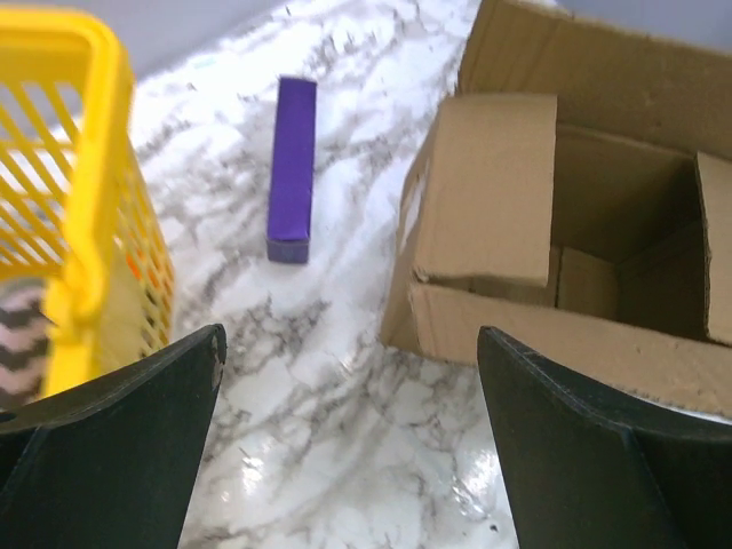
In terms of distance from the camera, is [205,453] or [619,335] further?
[205,453]

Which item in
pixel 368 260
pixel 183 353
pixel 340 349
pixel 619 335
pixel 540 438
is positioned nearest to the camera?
pixel 540 438

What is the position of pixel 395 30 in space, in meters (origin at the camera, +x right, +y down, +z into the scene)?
(0.034, -0.322, 0.573)

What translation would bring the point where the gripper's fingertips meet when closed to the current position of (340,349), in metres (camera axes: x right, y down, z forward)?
(-0.020, 0.045, 0.265)

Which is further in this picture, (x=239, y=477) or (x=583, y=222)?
(x=583, y=222)

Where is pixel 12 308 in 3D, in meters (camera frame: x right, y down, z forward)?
(-0.173, 0.014, 0.215)

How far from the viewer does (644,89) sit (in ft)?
0.92

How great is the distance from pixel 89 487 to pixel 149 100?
50.7 cm

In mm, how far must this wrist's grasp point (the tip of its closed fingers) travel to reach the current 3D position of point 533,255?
145

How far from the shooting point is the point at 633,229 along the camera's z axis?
16.10 inches

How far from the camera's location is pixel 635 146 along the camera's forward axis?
0.32 m

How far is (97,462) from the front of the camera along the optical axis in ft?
0.26

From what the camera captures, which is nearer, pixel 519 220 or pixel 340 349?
pixel 519 220

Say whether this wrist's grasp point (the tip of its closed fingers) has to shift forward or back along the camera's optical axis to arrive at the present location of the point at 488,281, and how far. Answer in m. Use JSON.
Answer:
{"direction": "forward", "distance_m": 0.110}

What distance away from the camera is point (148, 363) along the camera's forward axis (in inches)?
4.27

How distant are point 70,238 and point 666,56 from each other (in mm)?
322

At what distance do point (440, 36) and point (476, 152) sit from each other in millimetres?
380

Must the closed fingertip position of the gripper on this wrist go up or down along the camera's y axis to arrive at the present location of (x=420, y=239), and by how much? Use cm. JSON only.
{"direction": "up", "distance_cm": 4.3}

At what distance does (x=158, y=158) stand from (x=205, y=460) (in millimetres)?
301

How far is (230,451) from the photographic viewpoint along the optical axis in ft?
1.21

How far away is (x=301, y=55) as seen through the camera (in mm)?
537

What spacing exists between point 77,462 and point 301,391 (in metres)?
0.33

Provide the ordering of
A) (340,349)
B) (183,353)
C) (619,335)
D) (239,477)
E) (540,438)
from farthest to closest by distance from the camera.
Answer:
(340,349) → (239,477) → (619,335) → (183,353) → (540,438)

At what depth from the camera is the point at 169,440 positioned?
0.11 m

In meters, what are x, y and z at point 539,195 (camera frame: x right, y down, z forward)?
(0.102, -0.051, 0.268)

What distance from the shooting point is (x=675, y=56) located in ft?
0.85

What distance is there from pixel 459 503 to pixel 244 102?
463 mm
